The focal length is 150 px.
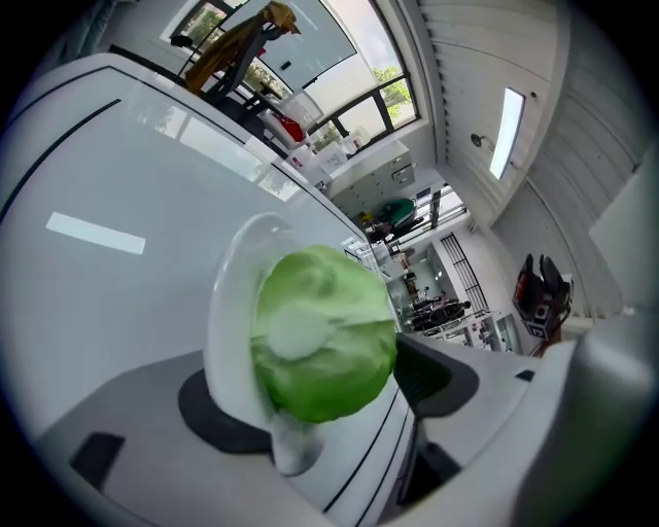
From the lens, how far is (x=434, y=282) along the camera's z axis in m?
6.102

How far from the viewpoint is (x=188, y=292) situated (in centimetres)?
9.4

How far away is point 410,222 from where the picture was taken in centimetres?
403.3

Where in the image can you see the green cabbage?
(324, 329)

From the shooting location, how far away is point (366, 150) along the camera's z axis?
99.24 inches

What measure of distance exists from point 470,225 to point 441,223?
1511mm

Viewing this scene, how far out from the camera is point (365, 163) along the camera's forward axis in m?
2.485

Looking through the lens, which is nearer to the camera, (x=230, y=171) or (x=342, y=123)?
(x=230, y=171)

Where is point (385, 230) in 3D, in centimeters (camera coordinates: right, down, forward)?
(144.8, -92.5, 401.9)

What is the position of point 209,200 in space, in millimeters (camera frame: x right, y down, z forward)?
(-116, -61, 120)

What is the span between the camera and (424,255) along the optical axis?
21.034 feet

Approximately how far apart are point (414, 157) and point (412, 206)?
1.211 m

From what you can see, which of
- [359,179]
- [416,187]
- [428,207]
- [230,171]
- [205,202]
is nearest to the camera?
[205,202]

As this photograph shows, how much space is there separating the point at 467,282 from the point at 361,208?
5979 mm

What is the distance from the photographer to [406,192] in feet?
12.137

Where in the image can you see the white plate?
(228, 309)

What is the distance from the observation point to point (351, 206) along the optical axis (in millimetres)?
3113

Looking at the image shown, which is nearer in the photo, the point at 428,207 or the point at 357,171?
the point at 357,171

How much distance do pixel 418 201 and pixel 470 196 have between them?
7.071 ft
